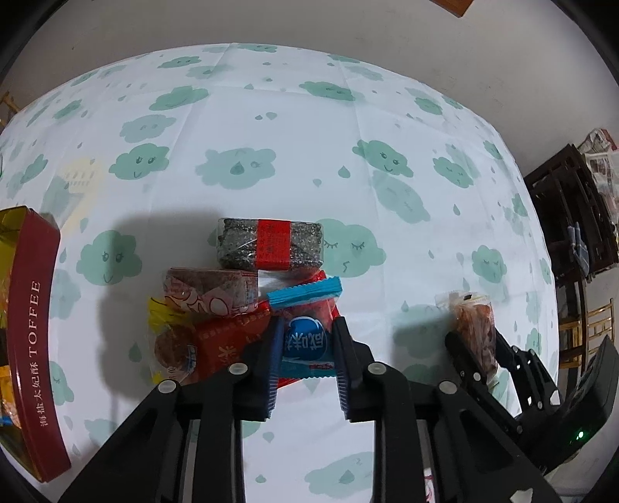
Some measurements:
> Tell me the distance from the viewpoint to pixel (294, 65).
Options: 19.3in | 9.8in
9.8in
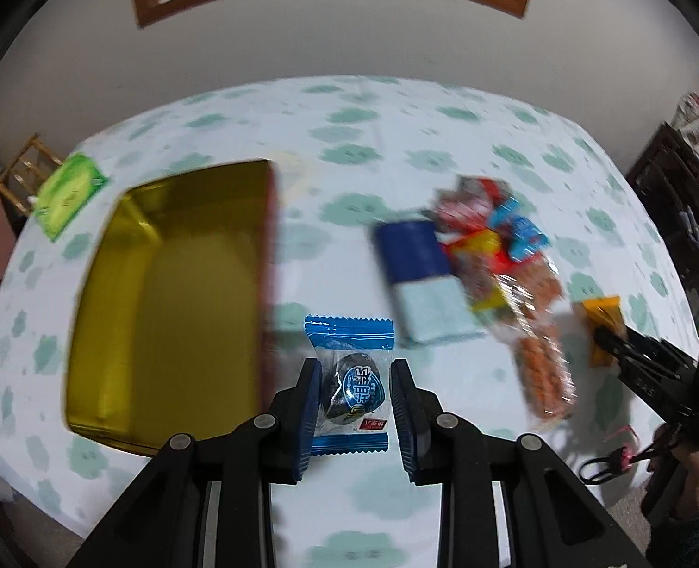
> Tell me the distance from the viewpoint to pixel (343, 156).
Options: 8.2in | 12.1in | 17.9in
12.1in
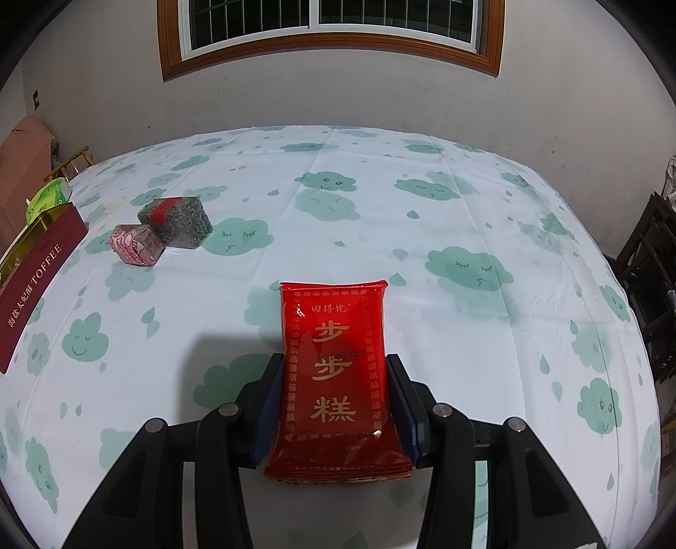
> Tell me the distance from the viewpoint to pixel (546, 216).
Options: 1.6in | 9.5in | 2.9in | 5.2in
9.5in
